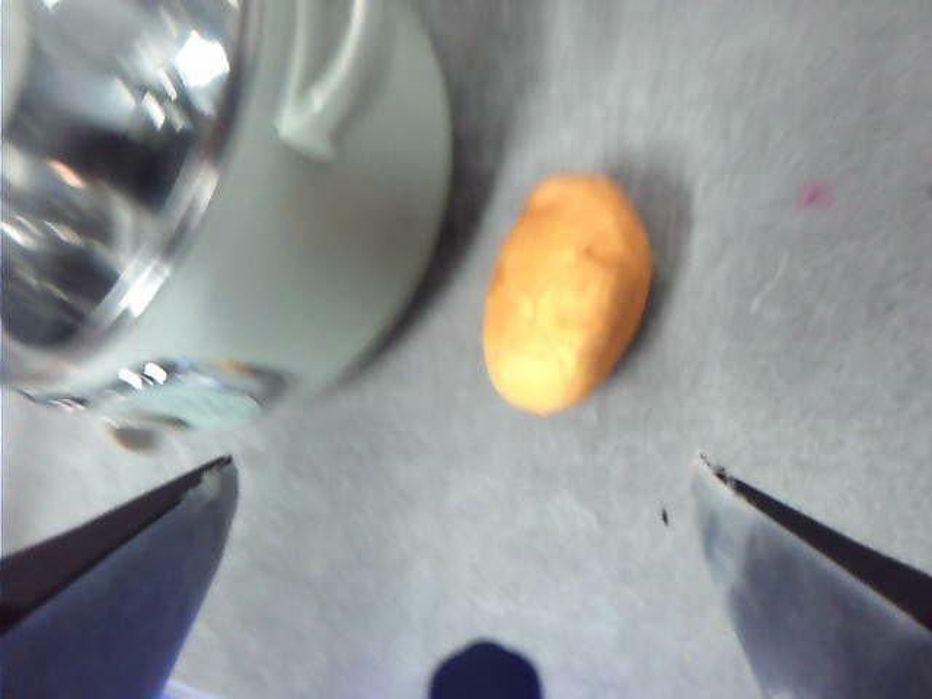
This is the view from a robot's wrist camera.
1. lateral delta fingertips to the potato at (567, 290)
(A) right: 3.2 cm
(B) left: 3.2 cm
(A)
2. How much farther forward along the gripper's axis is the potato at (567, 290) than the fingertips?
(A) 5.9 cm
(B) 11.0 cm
(B)
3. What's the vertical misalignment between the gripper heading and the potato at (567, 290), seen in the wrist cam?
Up: 0.7 cm.
